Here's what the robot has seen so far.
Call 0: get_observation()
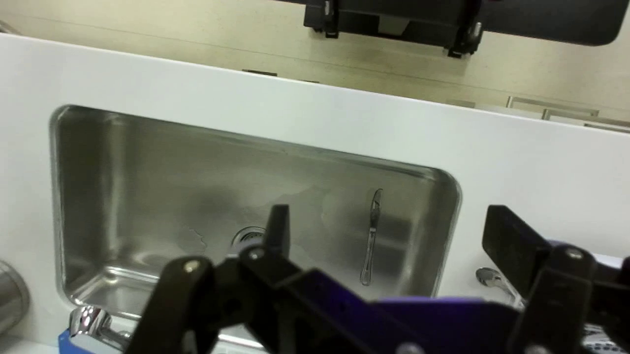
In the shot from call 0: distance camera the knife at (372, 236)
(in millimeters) ~781mm
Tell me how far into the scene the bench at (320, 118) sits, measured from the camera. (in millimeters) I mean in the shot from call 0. ~571mm
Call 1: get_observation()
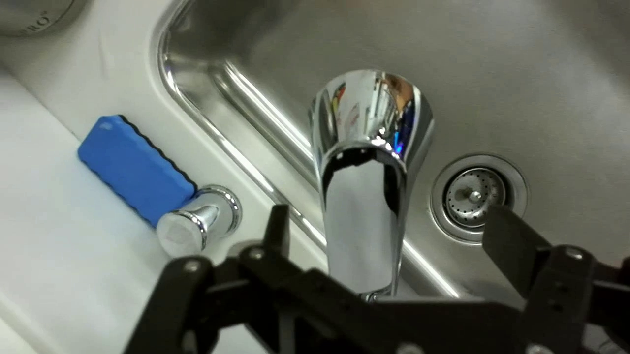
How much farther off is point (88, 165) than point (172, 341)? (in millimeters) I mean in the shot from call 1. ~261mm
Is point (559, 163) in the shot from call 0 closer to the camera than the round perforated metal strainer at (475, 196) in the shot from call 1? No
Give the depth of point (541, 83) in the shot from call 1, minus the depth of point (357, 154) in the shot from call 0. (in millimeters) -167mm
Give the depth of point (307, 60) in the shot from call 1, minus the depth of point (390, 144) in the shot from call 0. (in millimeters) -118mm
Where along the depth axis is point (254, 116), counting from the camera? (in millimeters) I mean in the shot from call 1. ~427mm
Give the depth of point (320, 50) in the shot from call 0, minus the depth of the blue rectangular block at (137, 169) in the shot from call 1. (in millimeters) 775mm
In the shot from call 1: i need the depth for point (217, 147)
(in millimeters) ~333mm
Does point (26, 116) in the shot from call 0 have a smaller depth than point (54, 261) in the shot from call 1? No
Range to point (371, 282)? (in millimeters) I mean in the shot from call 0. ~811mm
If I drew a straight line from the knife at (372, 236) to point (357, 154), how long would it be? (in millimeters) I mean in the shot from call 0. ~265mm
